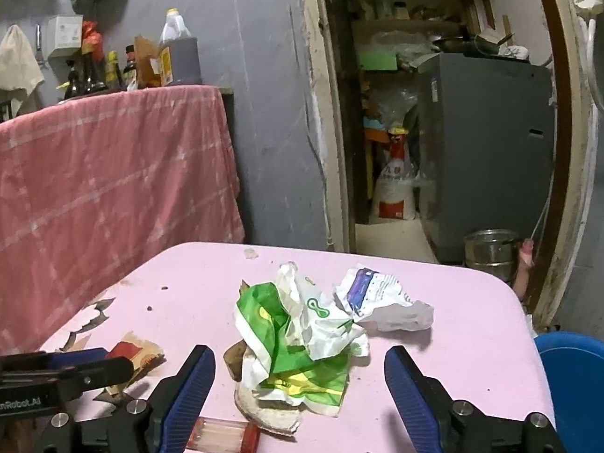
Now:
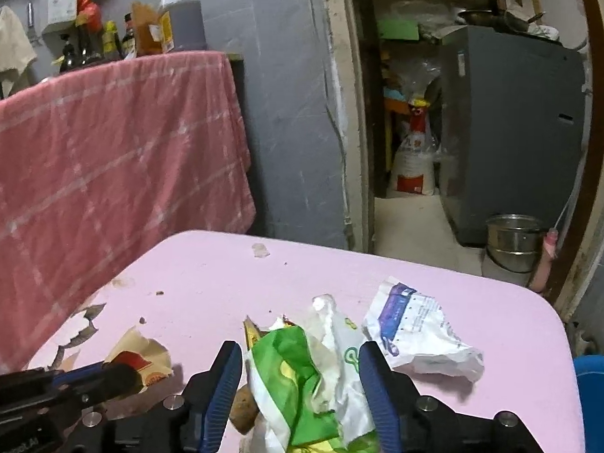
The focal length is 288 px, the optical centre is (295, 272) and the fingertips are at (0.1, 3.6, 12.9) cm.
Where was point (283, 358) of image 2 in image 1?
[261, 305]
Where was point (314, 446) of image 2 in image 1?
[292, 377]
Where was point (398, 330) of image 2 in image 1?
[363, 300]
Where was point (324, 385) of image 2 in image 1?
[294, 327]
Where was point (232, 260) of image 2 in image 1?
[226, 262]
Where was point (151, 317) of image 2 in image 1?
[157, 306]
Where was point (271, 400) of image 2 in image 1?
[254, 335]
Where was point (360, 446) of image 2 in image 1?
[330, 377]
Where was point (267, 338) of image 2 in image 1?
[249, 291]
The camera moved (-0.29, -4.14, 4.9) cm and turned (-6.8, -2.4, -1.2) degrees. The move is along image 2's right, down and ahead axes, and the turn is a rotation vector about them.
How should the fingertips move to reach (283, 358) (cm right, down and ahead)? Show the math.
Same point in image 1: (261, 305)
Lens distortion: small
Corrected for the turn = (261, 305) rotated by (6.8, 2.4, 1.2) degrees = (273, 270)
Disparity in y = 270 - 358 = -88 px
Pixels from centre = 270 - 272 = -2 px
Depth = (focal length * move down - pixels from centre * move ahead) / disparity = (288 * (-4.14) - (-2) * 4.9) / (-88) = (-1192.32 - (-9.8)) / (-88) = -1182.52 / (-88) = 13.4 cm
Right of the camera = (x - centre x) * depth / focal length = (283 - 295) * 13.4 / 288 = -0.6 cm
Down from the camera = (y - centre y) * depth / focal length = (358 - 272) * 13.4 / 288 = 4.0 cm
From the fingertips = (right, down, depth) - fingertips = (-0.6, 4.0, 13.4) - (0.1, 3.6, 12.9) = (-0.7, 0.4, 0.5) cm
Between the fingers? yes
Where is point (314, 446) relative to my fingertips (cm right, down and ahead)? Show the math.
Same point in image 1: (292, 377)
Lens distortion: too large to triangulate
Depth ~ 11.9 cm
Right of the camera ~ 0.9 cm
Down from the camera ~ 8.3 cm
From the fingertips = (right, down, depth) - fingertips = (0.9, 8.3, 11.9) - (0.1, 3.6, 12.9) = (0.8, 4.7, -1.0) cm
Between the fingers? no
